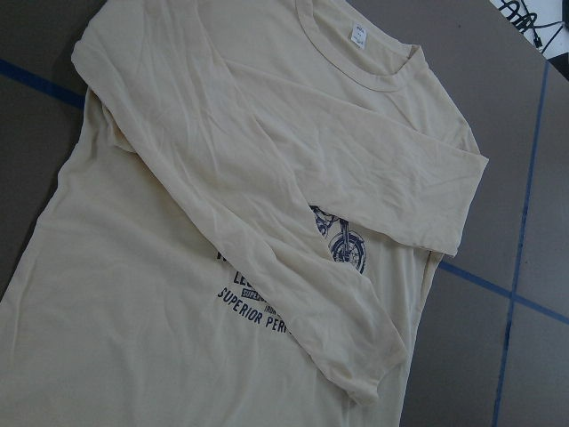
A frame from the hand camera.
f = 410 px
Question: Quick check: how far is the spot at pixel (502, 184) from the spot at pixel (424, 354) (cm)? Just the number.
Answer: 27.7

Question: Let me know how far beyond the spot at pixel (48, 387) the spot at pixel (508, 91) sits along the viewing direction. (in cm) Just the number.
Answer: 33.2

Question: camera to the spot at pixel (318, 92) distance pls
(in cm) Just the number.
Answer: 42.6

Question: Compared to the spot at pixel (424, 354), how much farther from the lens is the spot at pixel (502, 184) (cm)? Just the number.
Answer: 10.7

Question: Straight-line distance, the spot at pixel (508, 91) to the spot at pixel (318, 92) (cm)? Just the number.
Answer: 36.2

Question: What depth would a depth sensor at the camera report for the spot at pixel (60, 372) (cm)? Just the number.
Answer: 29.1

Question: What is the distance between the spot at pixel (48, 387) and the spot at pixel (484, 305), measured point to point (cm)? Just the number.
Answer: 50.7

